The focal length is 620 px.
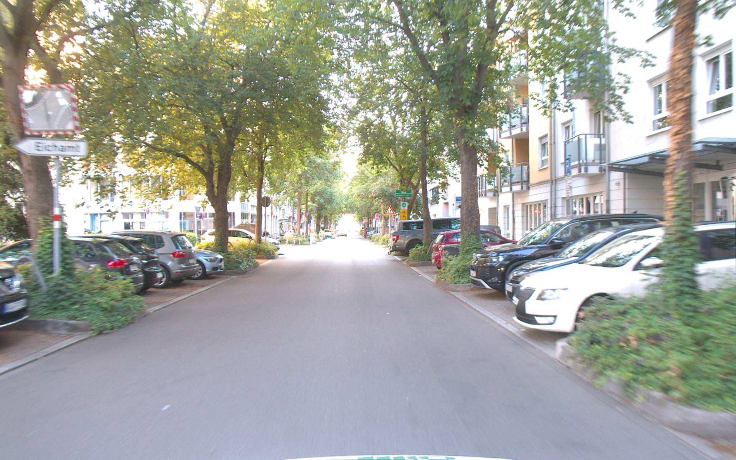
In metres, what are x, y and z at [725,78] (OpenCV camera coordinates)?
(9.67, -3.88, 17.04)

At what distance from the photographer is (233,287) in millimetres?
17480

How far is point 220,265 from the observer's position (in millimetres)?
20786

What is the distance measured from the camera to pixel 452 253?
19974 millimetres

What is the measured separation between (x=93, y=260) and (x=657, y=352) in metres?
11.0

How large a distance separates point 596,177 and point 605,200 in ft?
3.06

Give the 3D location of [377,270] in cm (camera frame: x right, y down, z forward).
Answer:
(12, 161, 2353)

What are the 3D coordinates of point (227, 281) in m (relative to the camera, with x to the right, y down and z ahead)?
(-4.74, 1.70, 19.96)

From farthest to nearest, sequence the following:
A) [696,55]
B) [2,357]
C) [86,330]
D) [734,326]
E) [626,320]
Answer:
[86,330] → [2,357] → [626,320] → [696,55] → [734,326]

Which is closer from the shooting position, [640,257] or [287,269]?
[640,257]

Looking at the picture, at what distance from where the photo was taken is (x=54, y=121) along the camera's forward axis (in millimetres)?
9590

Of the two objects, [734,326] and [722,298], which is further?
[722,298]

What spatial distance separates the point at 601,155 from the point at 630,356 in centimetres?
1743

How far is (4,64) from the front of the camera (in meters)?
10.2

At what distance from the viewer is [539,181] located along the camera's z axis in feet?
98.1

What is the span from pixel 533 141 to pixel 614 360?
26.1m

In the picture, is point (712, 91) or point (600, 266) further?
point (712, 91)

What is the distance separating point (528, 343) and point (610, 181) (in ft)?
48.7

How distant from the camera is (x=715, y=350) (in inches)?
220

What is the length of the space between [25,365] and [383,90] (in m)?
21.1

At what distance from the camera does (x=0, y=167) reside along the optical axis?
21.8m

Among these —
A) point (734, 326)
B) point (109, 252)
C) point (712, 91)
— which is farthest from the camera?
point (712, 91)

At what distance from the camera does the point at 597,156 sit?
22.2 m
